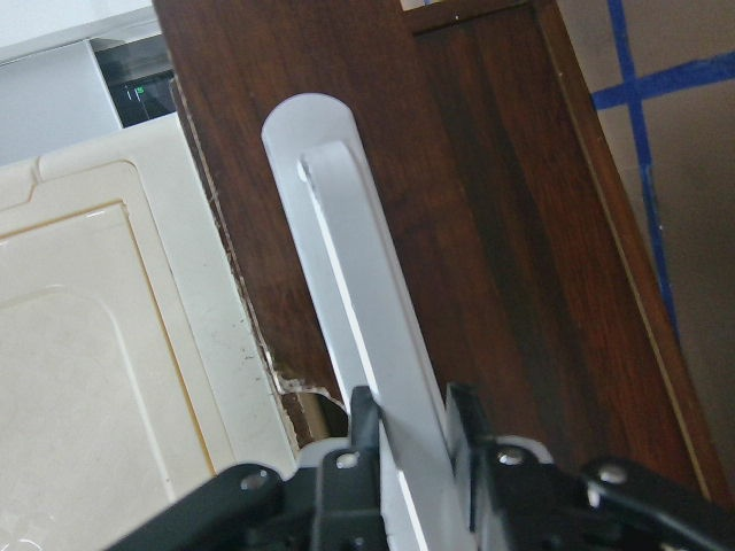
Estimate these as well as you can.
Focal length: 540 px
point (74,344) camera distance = 261 millimetres
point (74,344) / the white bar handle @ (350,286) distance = 185 millimetres
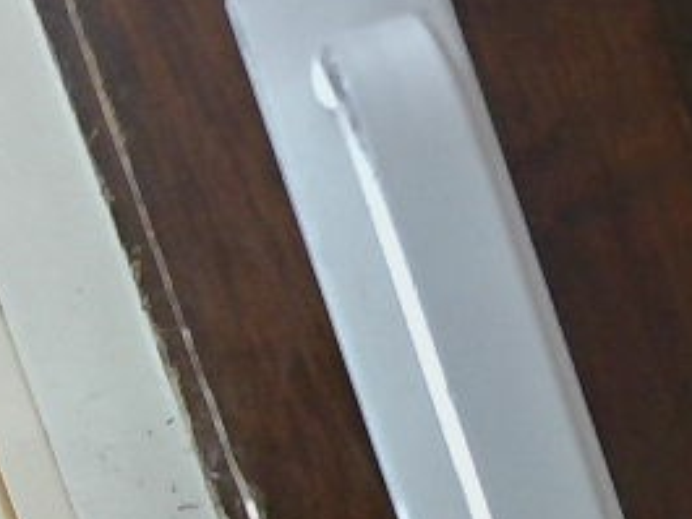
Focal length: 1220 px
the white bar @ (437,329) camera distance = 144 millimetres
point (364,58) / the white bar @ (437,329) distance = 34 millimetres
